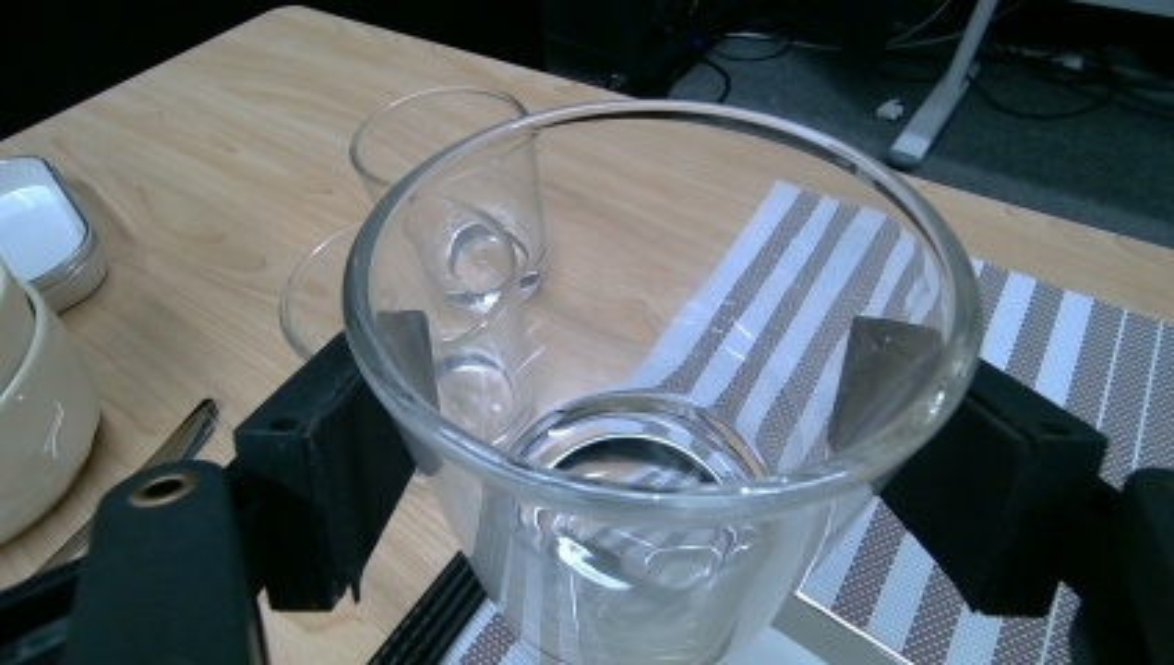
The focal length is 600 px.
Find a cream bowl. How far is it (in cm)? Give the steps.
Pixel: (51, 394)
Edge pixels: (49, 308), (49, 508)
Apparent size = 508 - 308 = 200 px
Physical size ~ 7.8 cm
Distance from the camera = focal length * physical size / apparent size = 600 * 7.8 / 200 = 23.4 cm
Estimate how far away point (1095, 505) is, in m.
0.067
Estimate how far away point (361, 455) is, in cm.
7.3
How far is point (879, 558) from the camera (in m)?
0.205
